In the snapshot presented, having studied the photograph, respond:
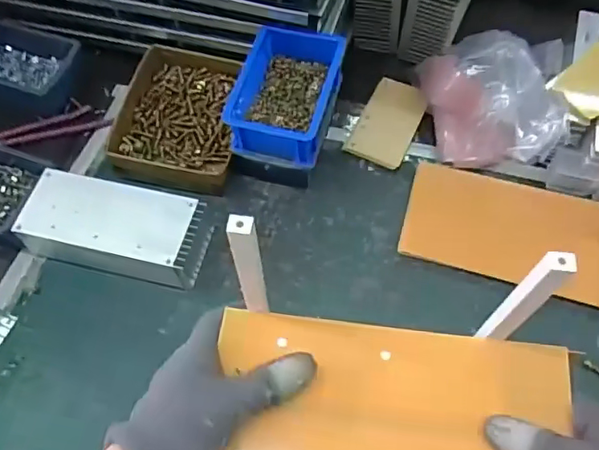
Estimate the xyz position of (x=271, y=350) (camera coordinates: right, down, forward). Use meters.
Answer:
(-0.018, 0.082, 0.354)

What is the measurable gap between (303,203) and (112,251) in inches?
8.51

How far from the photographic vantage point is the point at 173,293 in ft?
1.888

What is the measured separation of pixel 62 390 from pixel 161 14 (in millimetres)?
460

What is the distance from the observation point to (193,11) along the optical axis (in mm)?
672

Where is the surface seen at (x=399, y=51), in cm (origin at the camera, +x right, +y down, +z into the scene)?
(13.1, -22.7, 71.1)

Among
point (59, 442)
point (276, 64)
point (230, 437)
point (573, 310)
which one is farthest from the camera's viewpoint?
point (276, 64)

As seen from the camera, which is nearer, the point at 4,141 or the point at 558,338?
the point at 558,338

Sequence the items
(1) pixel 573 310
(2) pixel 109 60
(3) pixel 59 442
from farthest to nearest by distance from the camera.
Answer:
(2) pixel 109 60 → (1) pixel 573 310 → (3) pixel 59 442

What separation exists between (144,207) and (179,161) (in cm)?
9.3

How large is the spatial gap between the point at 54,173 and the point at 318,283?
305 mm

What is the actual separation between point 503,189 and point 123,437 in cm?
49.9

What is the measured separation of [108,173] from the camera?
648mm

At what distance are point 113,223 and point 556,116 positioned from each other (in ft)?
1.518

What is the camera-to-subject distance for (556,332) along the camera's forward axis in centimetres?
55.1

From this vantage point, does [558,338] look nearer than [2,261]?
Yes

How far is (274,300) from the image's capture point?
57.8cm

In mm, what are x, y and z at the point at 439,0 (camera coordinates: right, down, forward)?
(163, -261, 633)

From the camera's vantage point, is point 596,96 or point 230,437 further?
point 596,96

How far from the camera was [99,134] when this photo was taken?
681 mm

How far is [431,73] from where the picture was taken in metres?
0.663

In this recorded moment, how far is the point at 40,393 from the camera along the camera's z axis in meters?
0.517

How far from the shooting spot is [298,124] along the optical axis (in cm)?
59.7
